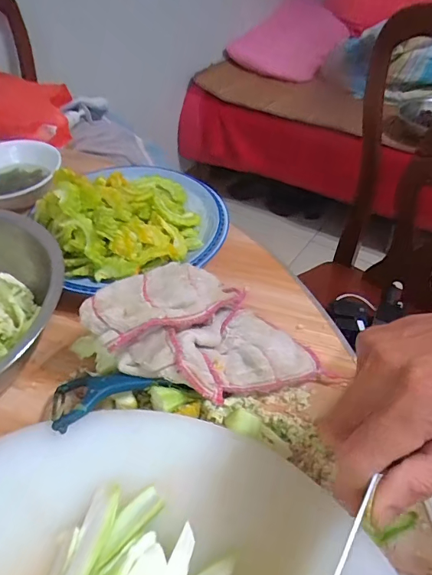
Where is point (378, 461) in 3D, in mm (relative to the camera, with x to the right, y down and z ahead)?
(77, 83, 206)

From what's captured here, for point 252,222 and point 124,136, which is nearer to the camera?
point 124,136

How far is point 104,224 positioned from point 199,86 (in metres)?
1.249

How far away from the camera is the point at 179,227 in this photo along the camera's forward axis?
0.510m

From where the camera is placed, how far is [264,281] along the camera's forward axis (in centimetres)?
50.1

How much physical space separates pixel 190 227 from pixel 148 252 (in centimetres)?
7.2

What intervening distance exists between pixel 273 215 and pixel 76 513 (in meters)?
1.465

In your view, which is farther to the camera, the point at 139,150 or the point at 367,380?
the point at 139,150

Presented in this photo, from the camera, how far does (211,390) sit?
0.364 m

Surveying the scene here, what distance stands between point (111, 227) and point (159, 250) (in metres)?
0.056

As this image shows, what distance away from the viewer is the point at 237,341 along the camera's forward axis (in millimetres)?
417

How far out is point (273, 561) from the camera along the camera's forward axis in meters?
0.286

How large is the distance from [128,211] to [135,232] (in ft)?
0.077

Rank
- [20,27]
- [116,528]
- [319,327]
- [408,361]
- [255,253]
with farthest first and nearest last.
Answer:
[20,27], [255,253], [319,327], [116,528], [408,361]

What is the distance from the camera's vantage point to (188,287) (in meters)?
0.402

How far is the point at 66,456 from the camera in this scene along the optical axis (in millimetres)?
332

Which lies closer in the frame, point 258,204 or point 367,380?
point 367,380

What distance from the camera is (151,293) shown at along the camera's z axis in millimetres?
393

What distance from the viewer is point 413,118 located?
122.8 cm

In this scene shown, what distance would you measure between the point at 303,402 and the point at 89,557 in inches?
8.23

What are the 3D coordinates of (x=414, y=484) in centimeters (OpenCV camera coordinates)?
(10.0, 9.9, 21.8)

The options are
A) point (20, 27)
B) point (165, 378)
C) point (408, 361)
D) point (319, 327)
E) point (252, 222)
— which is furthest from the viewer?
point (252, 222)

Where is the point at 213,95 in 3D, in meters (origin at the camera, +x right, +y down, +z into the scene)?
(-0.009, -0.671, 1.510)
